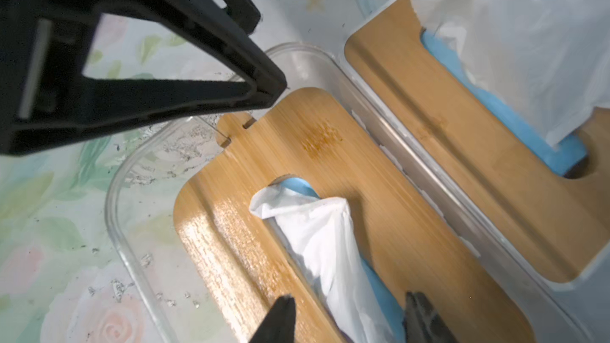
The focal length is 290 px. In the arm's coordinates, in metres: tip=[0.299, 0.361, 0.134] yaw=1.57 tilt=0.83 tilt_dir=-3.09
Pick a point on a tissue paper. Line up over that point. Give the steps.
Tissue paper: at (318, 244)
Where the gripper would land: (349, 293)
Offset right in the picture ≈ -0.015 m
Offset up in the picture ≈ 0.020 m
Picture right, in the arm's axes = (cos(yaw), sin(yaw)) = (cos(1.57), sin(1.57)) = (0.001, 1.000)
Picture up, in the arm's axes = (-sin(yaw), cos(yaw)) = (-1.000, 0.001)
Move = offset right * picture right + offset up * picture up = -0.015 * (0.001, 1.000) + 0.020 * (-1.000, 0.001) = (-0.020, -0.015) m
Target = tip + move = (0.299, 0.361) + (-0.020, -0.015) = (0.279, 0.346) m
Length of the move = sqrt((-0.020)^2 + (-0.015)^2) = 0.025 m
Lined up before moving (within 0.02 m)? 0.025 >= 0.02, so no
